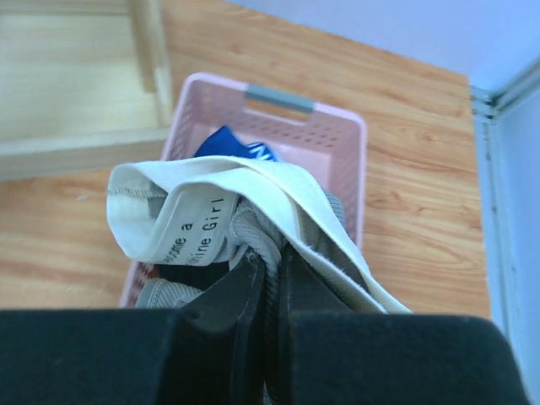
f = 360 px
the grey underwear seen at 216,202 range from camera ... 15.4 cm
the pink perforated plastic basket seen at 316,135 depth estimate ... 45.5 cm
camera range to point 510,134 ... 61.1 cm
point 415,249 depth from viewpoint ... 47.2 cm
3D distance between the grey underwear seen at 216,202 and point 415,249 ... 39.0 cm
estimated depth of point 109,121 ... 44.2 cm
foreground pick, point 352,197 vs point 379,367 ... point 379,367
